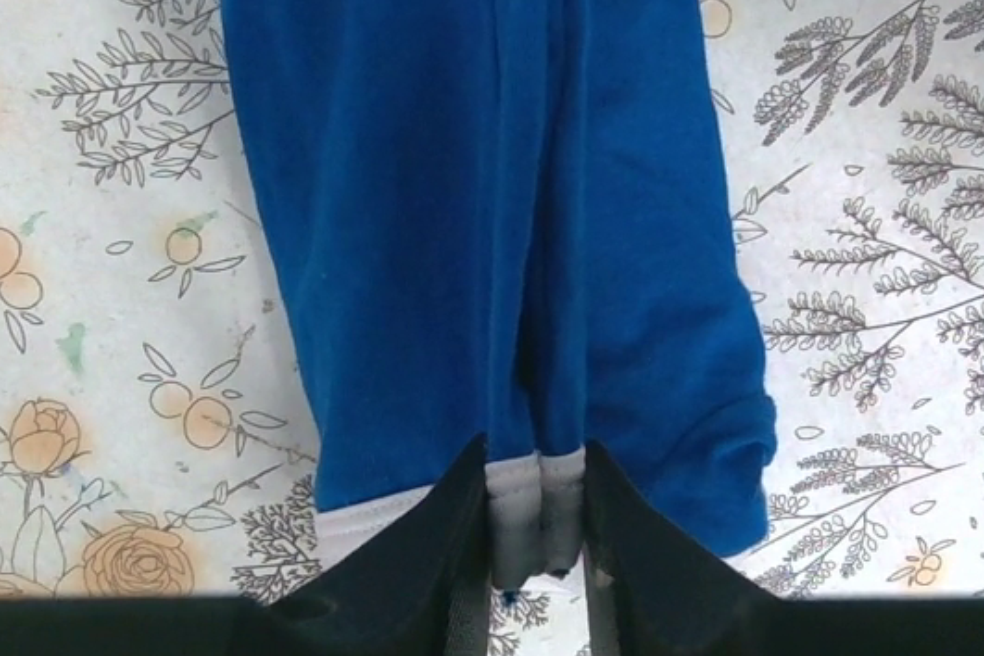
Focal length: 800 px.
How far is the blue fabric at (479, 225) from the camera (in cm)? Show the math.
Physical span ≈ 10.1 cm
Edge pixels: (276, 264), (722, 180)
Apparent span = √((722 - 276)² + (264 - 180)²) = 454 px
Distance = focal length × physical span / apparent span = 800 × 10.1 / 454 = 17.8 cm
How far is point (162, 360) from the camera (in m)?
0.186
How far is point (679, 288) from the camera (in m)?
0.179
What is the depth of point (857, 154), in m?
0.187
